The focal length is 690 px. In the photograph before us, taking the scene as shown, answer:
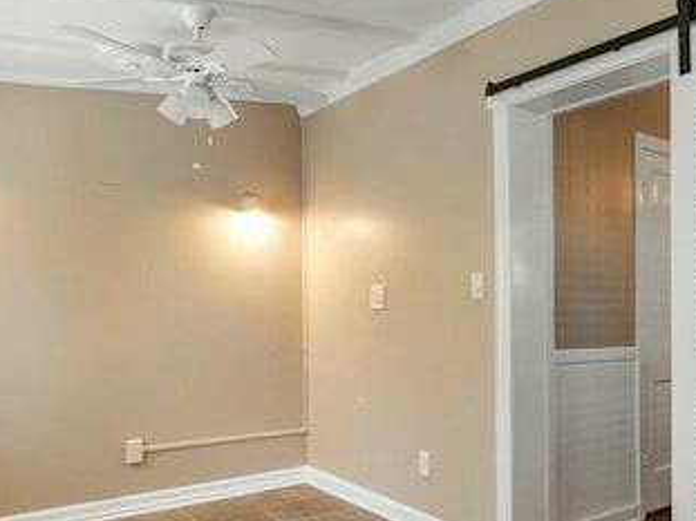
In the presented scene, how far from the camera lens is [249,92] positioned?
357 centimetres

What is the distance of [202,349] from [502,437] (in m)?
2.17

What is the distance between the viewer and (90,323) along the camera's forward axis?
4.21 meters

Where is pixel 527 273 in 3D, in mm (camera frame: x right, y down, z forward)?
(811, 63, 3039)

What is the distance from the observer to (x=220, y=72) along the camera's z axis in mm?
3258

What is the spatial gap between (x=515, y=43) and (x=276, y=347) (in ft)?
8.34

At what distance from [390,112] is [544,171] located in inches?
43.5

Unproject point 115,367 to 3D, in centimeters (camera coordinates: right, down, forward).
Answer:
(-133, 64, 424)

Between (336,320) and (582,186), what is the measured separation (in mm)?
1748

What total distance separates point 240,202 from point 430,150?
1520mm

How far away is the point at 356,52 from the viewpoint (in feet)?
12.6

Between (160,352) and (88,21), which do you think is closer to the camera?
(88,21)

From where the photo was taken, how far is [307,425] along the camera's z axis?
470 centimetres

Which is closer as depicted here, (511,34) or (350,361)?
(511,34)

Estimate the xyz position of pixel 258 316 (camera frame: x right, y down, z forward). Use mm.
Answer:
(-559, 379, 4632)

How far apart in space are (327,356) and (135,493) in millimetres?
1384

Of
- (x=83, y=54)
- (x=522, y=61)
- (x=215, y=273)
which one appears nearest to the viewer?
(x=522, y=61)

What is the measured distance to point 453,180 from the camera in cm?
339

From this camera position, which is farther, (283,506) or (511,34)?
(283,506)

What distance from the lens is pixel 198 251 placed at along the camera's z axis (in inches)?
177

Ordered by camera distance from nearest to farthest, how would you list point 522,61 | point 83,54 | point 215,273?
point 522,61 → point 83,54 → point 215,273

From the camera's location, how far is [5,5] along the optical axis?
10.7 ft

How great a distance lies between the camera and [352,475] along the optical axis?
418 centimetres
